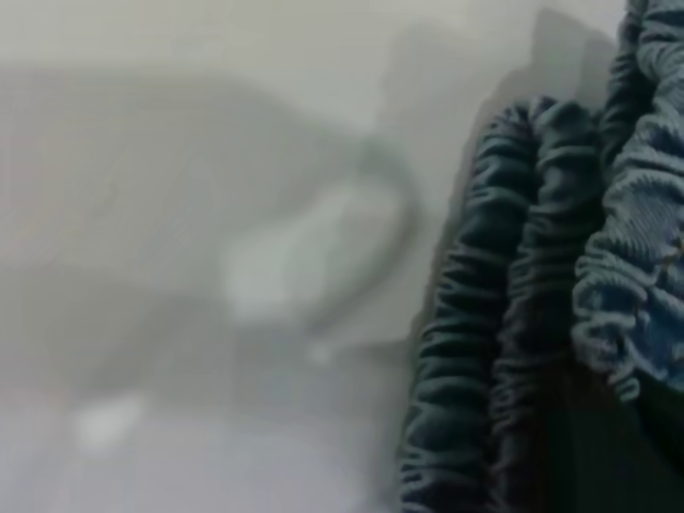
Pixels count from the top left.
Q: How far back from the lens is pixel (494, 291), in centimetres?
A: Approx. 14.1 cm.
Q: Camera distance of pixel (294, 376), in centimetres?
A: Approx. 13.1 cm.
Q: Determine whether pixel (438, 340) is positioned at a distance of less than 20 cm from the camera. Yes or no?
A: Yes.
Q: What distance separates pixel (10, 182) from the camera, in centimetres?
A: Approx. 10.6 cm.
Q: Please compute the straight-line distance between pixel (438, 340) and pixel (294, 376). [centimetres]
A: Approx. 3.3 cm.
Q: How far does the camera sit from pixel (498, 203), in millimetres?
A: Approx. 142 mm.
